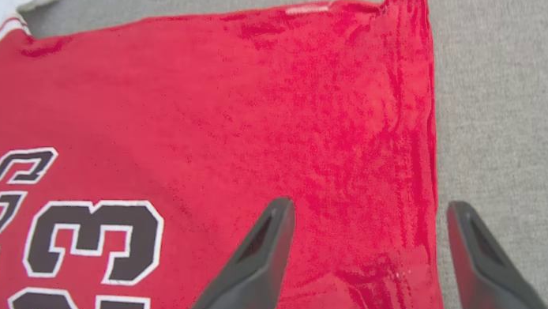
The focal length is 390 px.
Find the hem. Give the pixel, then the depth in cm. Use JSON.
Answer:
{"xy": [418, 269], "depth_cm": 15.6}

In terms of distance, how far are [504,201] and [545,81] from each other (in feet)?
0.235

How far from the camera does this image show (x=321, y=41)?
23.2cm

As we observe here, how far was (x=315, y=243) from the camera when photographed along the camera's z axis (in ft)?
0.601

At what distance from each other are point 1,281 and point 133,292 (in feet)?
0.276

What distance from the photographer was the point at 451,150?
0.181m

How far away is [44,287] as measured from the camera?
22.5 centimetres

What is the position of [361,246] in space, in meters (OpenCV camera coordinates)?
(0.040, 0.043, 0.175)

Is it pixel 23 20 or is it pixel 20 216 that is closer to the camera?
pixel 20 216

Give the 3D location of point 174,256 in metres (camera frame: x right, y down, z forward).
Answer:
(-0.049, 0.052, 0.206)

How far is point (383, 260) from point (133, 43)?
0.211 meters

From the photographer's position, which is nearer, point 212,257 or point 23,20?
point 212,257

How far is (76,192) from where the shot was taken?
24.1cm

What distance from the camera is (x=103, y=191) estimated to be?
23.4cm

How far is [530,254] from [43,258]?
24.8cm

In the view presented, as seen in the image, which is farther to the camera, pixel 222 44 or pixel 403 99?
pixel 222 44

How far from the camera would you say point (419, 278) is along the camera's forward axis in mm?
154

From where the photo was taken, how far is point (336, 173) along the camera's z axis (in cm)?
19.4
